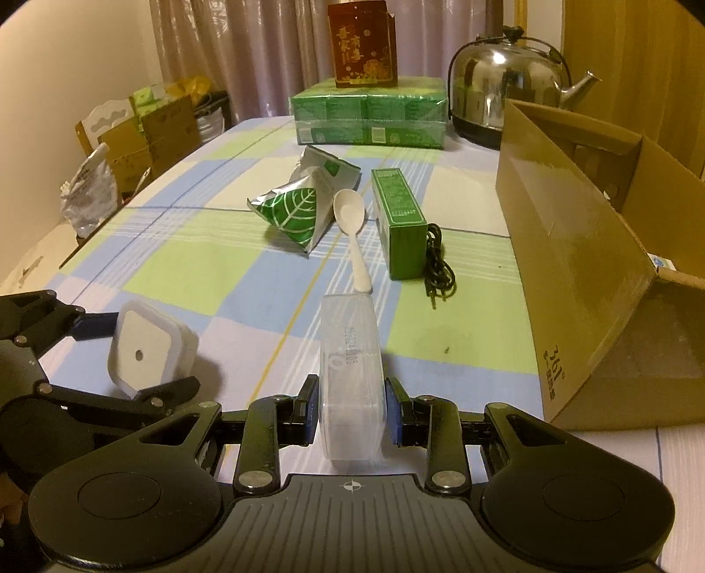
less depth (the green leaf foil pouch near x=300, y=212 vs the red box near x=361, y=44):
The green leaf foil pouch
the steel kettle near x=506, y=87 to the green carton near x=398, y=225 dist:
44.0 centimeters
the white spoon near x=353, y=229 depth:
34.1 centimeters
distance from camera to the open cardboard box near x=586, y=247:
14.1 centimeters
